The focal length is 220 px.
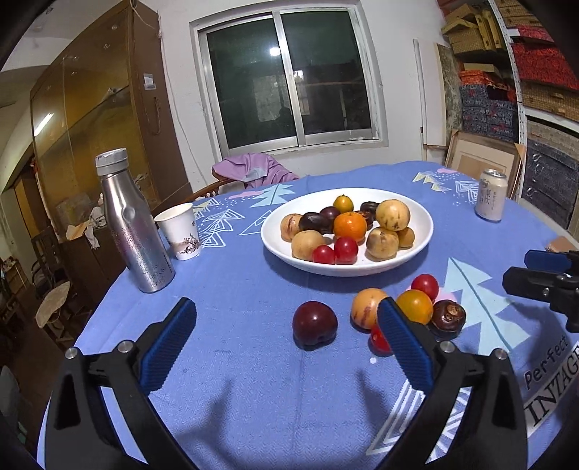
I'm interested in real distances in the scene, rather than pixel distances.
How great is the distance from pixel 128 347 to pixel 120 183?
266mm

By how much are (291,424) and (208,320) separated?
153 mm

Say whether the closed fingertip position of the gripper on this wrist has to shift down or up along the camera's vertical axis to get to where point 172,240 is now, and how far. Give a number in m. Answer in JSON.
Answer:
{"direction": "up", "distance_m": 0.031}

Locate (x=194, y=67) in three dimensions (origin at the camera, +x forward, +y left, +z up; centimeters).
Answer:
(104.0, 59.8, 111.8)

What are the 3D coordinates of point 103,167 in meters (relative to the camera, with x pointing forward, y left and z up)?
(0.210, 0.241, 0.093)

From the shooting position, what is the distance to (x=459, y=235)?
0.282 meters

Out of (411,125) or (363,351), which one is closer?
(363,351)

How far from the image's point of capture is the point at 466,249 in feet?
0.821

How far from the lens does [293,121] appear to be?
4.554 ft

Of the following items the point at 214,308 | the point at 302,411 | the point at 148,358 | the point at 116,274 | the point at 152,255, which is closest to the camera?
the point at 148,358

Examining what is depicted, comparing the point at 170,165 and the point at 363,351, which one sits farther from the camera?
the point at 170,165

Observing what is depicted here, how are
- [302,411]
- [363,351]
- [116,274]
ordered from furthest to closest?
[116,274] > [363,351] > [302,411]

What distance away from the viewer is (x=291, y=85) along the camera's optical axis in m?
1.232

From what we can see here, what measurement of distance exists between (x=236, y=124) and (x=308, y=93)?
1.808ft

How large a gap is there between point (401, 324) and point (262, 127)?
5.195ft

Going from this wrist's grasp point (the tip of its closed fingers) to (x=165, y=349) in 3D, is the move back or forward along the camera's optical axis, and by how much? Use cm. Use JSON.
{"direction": "back", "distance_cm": 5.7}

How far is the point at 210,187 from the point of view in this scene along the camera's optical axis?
45.41 inches

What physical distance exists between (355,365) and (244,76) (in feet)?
5.480

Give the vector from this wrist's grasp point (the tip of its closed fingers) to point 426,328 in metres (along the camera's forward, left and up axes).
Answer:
(-0.054, -0.061, -0.004)

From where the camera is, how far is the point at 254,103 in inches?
52.65

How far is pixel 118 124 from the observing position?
0.840 metres

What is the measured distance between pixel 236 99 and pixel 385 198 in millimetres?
1407

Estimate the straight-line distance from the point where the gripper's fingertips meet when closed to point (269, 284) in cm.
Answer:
15.0

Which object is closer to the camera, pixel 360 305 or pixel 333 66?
pixel 360 305

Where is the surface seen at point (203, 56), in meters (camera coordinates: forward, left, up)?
(1.086, 0.581, 1.276)

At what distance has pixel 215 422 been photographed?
0.418 feet

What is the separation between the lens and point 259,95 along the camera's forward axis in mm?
1306
